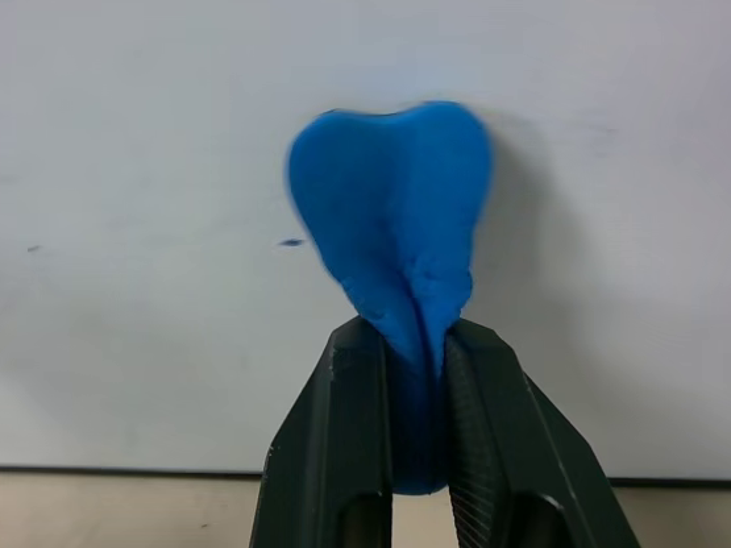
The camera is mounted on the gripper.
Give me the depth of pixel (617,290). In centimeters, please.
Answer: Approx. 11.5 centimeters
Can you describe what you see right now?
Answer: My dark gripper jaws are pinching a soft-looking blue lump in front of a pale surface with a few small marks on it.
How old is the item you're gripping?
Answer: I can't tell its age from here.
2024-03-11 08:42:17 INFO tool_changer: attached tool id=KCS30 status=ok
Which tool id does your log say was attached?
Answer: The tool id is KCS30.
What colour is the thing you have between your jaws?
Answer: It's bright blue.
